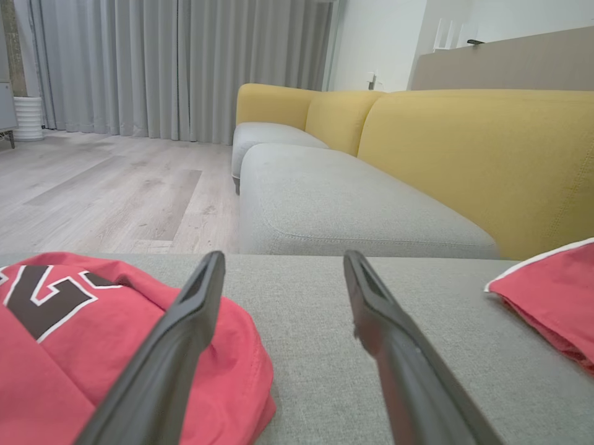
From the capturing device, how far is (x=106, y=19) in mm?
2825

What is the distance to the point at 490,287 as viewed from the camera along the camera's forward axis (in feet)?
1.107

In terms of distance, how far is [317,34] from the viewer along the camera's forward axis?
129.20 inches

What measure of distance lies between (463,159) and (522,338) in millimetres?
729

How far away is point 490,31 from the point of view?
155.7 cm

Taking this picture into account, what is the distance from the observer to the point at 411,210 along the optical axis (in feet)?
2.366

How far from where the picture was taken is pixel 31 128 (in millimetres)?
2397

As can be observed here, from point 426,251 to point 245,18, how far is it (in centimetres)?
333.8

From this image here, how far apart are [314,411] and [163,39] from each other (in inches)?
144.39

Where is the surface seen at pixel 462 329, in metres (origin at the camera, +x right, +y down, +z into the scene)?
(0.158, 0.102, 0.288)

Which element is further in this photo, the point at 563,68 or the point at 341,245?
the point at 563,68

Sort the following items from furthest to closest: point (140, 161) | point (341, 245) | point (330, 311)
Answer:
1. point (140, 161)
2. point (341, 245)
3. point (330, 311)

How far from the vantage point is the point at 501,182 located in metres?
0.765

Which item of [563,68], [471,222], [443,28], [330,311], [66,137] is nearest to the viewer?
[330,311]

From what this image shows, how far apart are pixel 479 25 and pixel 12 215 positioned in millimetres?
2421

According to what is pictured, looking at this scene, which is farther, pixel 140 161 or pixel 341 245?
pixel 140 161

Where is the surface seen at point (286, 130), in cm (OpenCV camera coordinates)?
(-7.3, -65.3, 218.7)

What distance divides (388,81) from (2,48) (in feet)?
10.289

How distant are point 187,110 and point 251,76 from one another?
2.560ft

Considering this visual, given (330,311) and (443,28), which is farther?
(443,28)

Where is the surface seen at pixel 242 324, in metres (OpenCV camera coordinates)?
(-0.039, 0.073, 0.213)

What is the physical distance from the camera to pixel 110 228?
119.5 cm

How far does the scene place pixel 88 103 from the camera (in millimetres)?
3049
